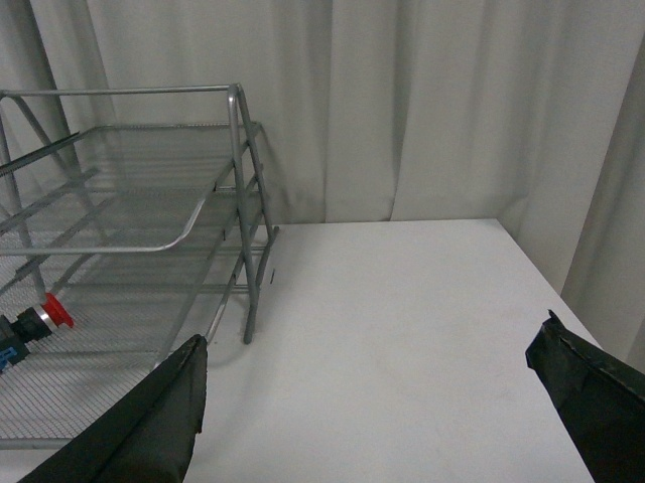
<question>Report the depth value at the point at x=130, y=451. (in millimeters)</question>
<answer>Its depth is about 67 mm.</answer>
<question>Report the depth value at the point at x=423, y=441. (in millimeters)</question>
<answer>Its depth is about 358 mm.</answer>
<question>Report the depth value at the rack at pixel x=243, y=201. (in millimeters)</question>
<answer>Its depth is about 433 mm.</answer>
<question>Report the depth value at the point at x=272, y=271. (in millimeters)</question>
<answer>Its depth is about 604 mm.</answer>
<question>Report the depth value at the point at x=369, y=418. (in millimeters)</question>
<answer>Its depth is about 381 mm.</answer>
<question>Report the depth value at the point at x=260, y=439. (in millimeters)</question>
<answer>Its depth is about 365 mm.</answer>
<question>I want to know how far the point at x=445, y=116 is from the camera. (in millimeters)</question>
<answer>Somewhere near 622 mm.</answer>
